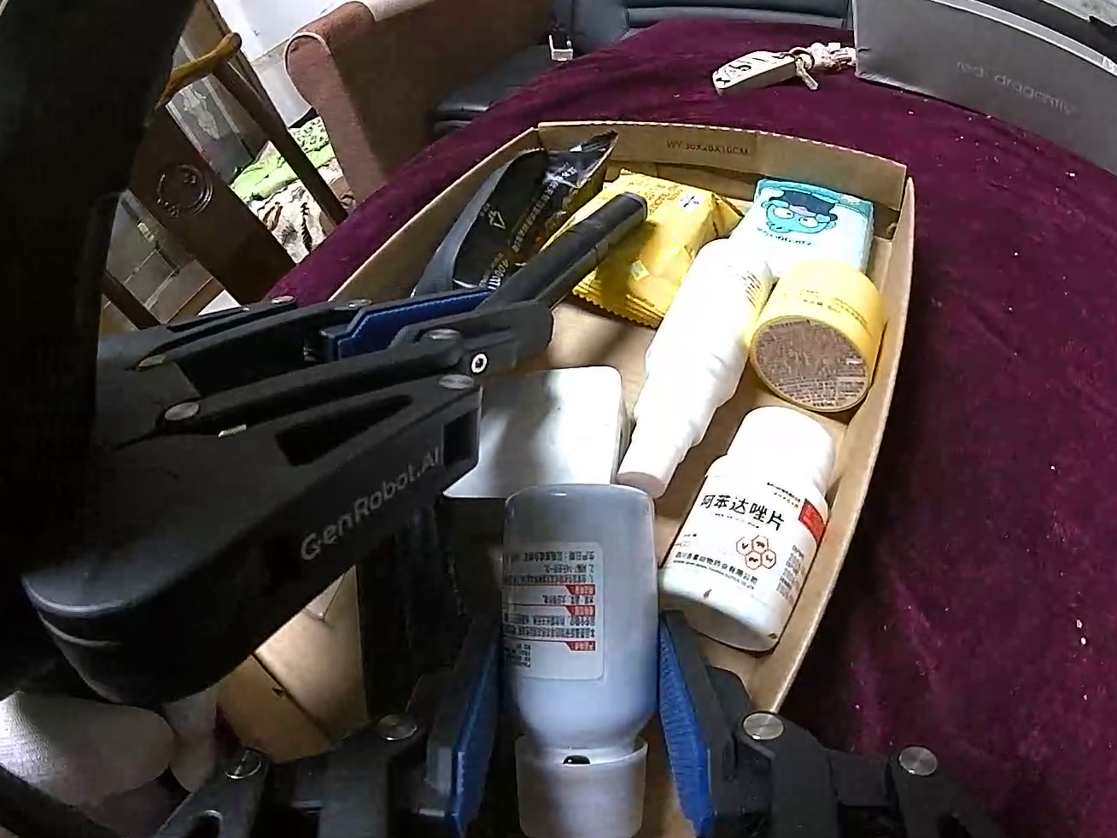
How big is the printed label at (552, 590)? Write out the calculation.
Real size ≈ 2.7 cm
Opposite edges: (552, 542), (552, 677)
Size in the image = 677 − 542 = 135 px
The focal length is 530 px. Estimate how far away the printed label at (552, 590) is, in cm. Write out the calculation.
Distance from the camera = focal length × real size / size in the image = 530 × 2.7 / 135 = 10.6 cm
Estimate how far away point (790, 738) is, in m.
0.074
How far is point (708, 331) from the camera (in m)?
0.147
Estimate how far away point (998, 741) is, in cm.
9.8
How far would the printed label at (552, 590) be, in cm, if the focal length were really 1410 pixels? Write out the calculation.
Distance from the camera = focal length × real size / size in the image = 1410 × 2.7 / 135 = 28.2 cm
